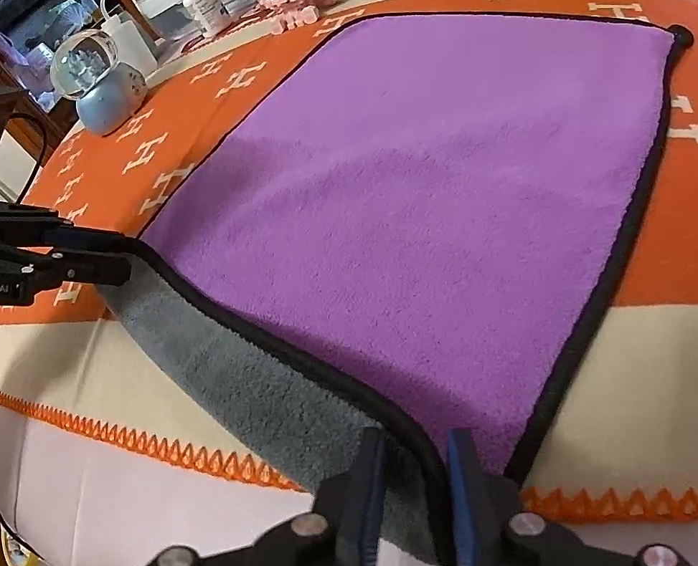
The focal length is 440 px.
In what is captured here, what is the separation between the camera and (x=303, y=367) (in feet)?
0.513

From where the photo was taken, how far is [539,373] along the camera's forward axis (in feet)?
0.455

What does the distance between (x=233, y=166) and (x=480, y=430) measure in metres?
0.239

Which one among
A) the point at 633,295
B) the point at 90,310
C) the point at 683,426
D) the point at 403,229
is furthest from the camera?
the point at 90,310

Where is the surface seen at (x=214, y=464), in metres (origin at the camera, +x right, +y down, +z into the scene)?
(-0.062, 0.079, 0.178)

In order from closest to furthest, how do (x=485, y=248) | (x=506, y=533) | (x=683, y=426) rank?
(x=506, y=533), (x=683, y=426), (x=485, y=248)

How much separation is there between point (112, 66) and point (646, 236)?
60.5cm

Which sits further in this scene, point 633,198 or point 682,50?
point 682,50

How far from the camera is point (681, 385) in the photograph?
11.6 cm

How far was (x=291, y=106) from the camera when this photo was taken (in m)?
0.309

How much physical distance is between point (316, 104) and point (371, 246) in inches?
5.97

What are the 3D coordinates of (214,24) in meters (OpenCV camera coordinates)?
(-0.218, -0.396, 0.566)

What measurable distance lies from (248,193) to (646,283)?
22.3cm

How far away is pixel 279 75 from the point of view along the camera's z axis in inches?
14.48

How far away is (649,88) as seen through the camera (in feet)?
0.609

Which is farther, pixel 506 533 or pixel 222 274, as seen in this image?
pixel 222 274

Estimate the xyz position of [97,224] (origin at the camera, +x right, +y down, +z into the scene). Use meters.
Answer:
(-0.240, -0.060, 0.366)

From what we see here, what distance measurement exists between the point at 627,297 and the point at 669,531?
0.088m

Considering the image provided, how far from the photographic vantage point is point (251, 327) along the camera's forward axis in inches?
7.31

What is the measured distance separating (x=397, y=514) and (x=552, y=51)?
0.276 m

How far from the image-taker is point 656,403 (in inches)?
4.64

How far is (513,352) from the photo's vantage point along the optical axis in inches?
5.78

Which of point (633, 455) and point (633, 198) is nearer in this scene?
point (633, 455)
